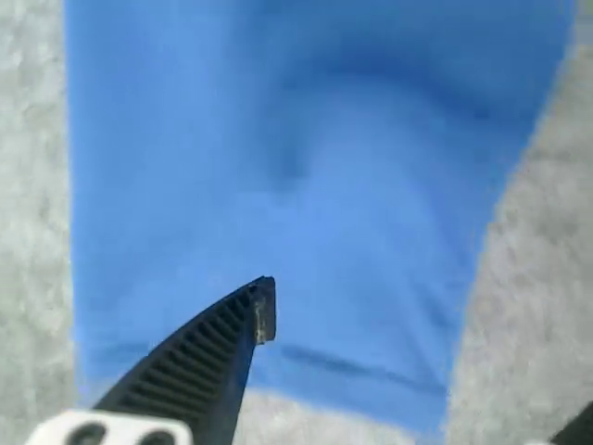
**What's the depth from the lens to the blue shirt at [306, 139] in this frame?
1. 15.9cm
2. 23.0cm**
1

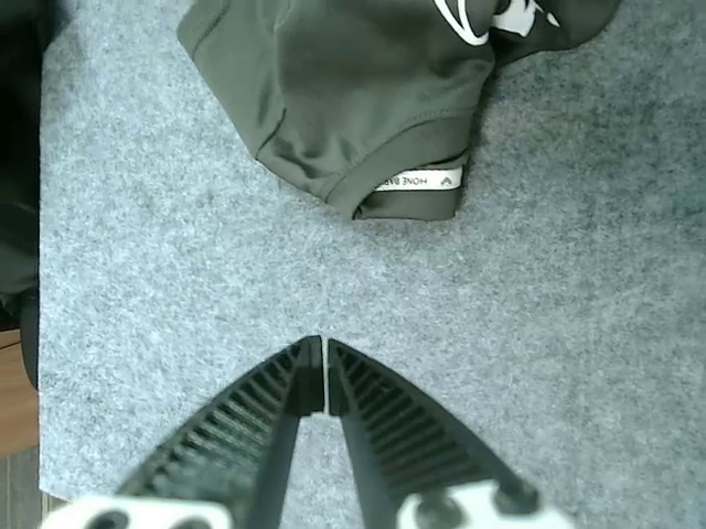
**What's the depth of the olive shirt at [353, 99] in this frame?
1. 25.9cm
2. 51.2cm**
1

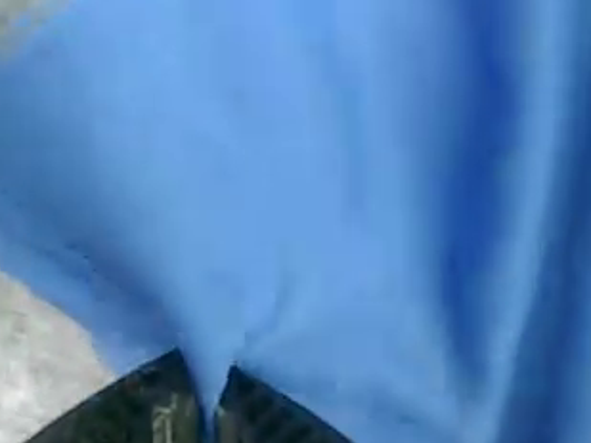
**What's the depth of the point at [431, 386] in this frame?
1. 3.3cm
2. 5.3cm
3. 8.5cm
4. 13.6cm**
4

